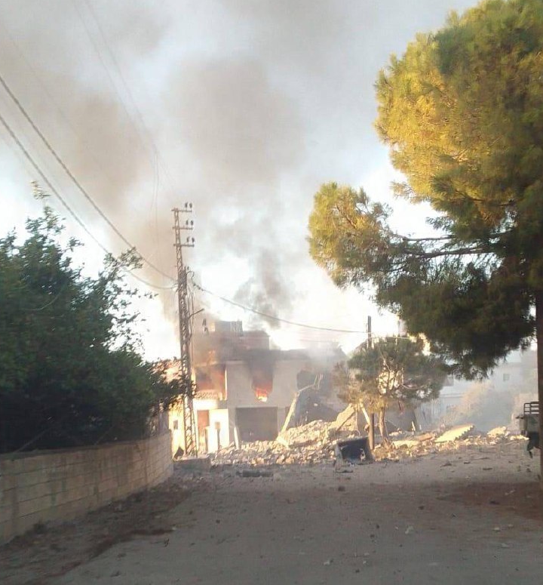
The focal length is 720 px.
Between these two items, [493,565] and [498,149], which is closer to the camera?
[493,565]

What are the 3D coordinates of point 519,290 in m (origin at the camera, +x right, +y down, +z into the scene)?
(3.94, -0.04, 11.36)

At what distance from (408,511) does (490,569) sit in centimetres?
407

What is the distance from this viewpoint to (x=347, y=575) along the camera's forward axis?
642 cm

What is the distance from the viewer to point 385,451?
1287 inches

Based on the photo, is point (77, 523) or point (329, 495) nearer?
point (77, 523)

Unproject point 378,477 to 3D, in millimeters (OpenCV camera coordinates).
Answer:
(2630, 4523, 17523)

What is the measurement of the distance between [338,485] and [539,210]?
7.51 meters

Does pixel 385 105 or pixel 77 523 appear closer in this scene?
pixel 77 523

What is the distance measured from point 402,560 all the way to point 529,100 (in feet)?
24.0

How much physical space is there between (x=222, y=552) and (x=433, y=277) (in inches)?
254

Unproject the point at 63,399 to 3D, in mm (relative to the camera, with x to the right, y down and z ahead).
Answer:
(-3270, 1686, 11257)

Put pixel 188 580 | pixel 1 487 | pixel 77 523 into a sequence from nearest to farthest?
1. pixel 188 580
2. pixel 1 487
3. pixel 77 523

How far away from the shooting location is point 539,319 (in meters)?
11.7

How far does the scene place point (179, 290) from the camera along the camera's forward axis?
107ft

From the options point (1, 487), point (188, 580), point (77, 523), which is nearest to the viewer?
point (188, 580)

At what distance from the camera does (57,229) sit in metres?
10.9

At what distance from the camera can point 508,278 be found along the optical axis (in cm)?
1118

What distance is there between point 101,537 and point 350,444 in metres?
18.9

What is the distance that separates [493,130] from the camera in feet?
36.3

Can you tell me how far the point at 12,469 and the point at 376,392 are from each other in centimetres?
2760

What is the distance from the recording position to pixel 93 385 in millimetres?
11205

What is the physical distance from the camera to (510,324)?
11667mm
